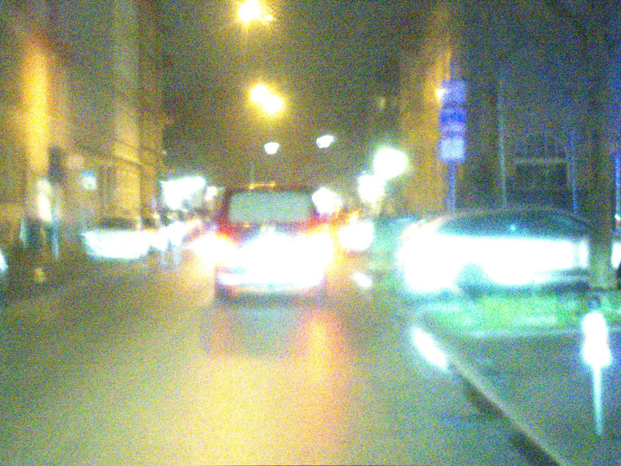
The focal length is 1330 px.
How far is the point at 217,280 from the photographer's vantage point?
20.6m

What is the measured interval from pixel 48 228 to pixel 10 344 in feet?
101

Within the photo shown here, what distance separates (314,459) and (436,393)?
3.32 metres

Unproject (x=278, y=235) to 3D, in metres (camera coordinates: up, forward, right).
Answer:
(-0.04, 20.72, -0.50)

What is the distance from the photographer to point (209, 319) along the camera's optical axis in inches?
731

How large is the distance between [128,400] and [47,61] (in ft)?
134

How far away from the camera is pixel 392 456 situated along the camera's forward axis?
865 centimetres

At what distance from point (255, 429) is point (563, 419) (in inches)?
93.5

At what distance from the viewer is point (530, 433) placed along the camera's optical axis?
30.6 feet

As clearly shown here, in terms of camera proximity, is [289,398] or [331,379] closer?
[289,398]

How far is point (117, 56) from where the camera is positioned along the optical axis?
68.0 m

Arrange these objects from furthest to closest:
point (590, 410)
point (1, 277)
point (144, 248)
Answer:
point (144, 248)
point (1, 277)
point (590, 410)

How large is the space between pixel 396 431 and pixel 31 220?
126 feet

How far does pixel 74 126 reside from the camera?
5441 centimetres

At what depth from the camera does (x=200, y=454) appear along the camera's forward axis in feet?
27.9

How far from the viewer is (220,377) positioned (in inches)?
496

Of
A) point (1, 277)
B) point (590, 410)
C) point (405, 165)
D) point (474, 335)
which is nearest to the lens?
point (590, 410)

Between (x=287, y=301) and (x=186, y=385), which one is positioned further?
(x=287, y=301)

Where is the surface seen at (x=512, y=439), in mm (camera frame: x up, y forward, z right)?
(-1426, 9262, 1404)

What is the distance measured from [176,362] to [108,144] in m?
44.6

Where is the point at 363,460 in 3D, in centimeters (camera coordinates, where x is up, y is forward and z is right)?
(-143, 842, 33)

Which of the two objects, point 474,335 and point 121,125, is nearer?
point 474,335

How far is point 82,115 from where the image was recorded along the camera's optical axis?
186 feet
